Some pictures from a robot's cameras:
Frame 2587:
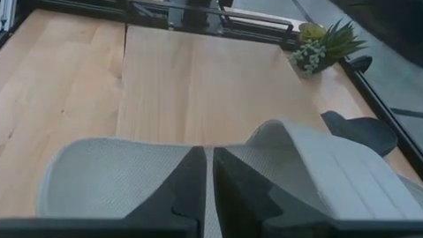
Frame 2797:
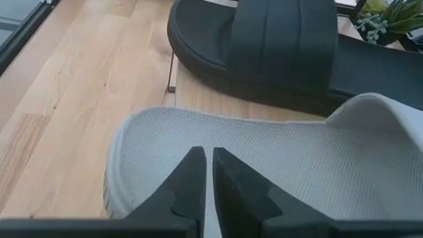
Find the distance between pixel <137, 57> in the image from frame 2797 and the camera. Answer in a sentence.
I'd say 45.4 cm.

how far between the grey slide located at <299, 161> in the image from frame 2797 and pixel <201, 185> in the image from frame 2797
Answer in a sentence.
That's roughly 9.5 cm.

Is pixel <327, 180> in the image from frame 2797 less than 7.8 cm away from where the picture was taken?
no

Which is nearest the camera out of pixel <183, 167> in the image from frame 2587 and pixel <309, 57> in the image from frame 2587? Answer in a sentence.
That would be pixel <183, 167> in the image from frame 2587.

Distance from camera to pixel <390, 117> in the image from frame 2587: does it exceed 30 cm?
yes

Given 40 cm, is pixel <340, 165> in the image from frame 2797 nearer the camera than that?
yes

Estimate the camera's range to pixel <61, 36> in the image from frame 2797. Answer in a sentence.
The depth is 45.0 cm.

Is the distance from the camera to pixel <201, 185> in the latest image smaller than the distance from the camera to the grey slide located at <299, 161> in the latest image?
yes

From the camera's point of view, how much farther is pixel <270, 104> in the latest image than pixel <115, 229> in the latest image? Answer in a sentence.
I'd say 18.5 cm.

